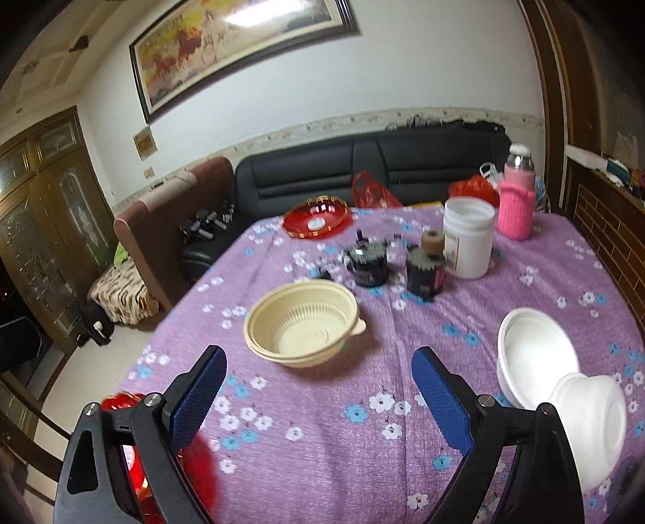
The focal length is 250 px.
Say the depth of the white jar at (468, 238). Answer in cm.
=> 30.1
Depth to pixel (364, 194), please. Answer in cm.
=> 84.3
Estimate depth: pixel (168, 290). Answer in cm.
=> 125.7
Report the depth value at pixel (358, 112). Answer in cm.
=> 129.0
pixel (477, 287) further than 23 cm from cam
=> yes
